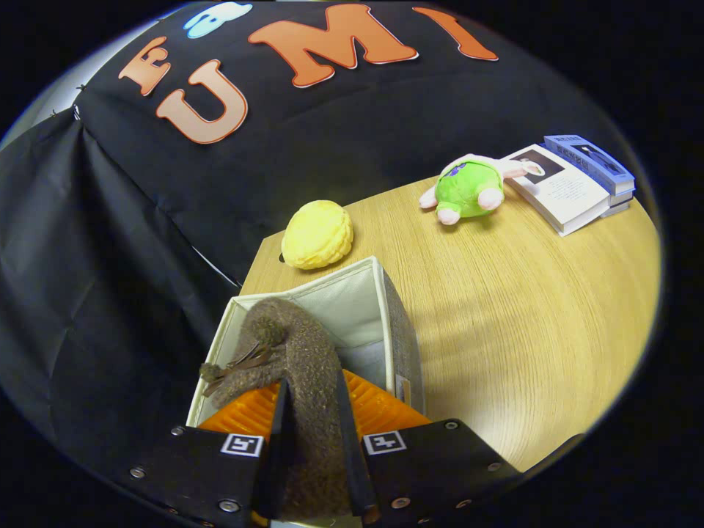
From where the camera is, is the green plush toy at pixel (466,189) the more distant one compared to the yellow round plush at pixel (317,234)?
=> No.
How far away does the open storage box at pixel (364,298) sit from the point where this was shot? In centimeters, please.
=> Its depth is about 23.8 cm.
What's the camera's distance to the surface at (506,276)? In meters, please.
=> That's 0.311 m.
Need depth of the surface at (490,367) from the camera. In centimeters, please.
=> Roughly 23.5 cm from the viewpoint.
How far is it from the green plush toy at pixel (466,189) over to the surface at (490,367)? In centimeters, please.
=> Straight line: 30.6 cm.
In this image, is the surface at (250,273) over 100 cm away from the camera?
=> No.
